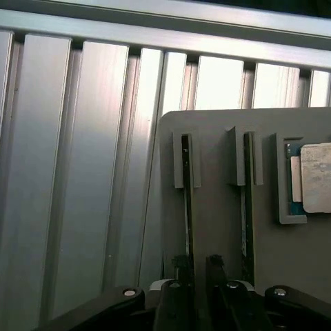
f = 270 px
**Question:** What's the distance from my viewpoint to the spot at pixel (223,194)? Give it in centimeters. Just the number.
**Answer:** 17.5

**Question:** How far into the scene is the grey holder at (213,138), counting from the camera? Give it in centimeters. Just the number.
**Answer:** 17.8

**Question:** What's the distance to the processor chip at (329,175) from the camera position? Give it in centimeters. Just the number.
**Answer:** 16.0

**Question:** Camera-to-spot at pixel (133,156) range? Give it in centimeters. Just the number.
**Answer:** 18.8

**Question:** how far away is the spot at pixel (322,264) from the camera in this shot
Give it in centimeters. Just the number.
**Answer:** 17.1

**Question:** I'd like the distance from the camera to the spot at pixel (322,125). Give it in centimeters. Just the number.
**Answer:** 17.5

